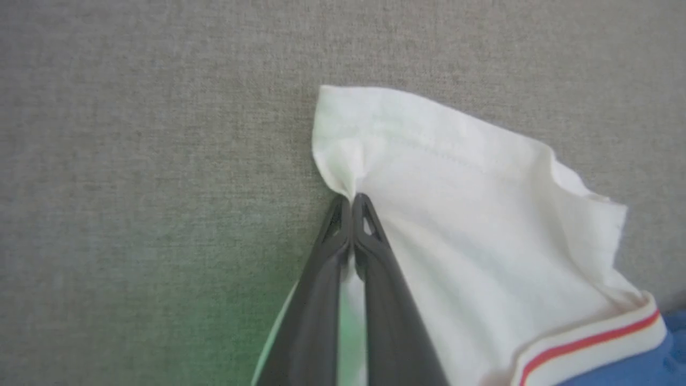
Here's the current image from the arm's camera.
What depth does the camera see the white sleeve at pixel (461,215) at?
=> about 101mm
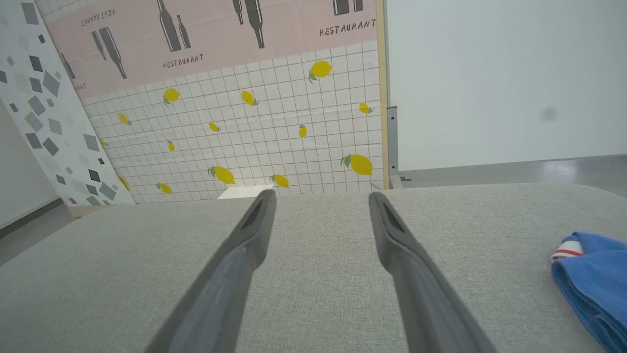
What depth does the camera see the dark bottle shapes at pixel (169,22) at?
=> about 822mm
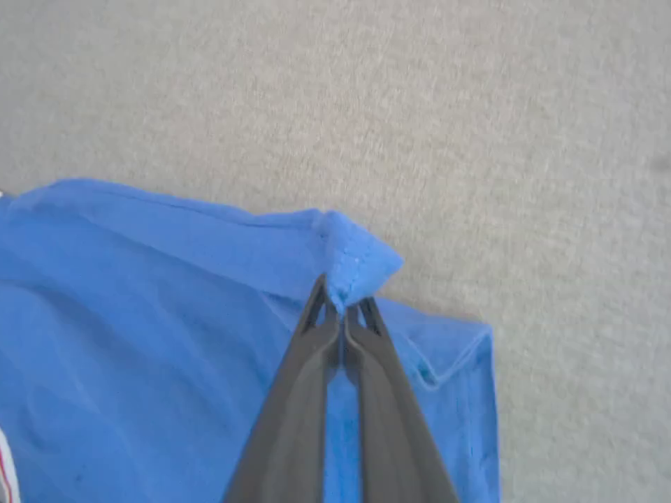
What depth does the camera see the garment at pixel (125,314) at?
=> about 183mm
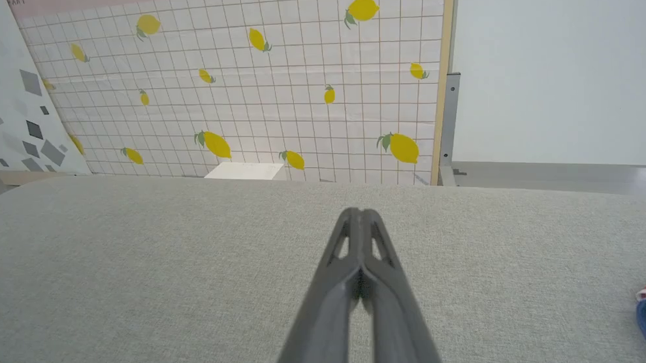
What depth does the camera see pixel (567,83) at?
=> about 894mm
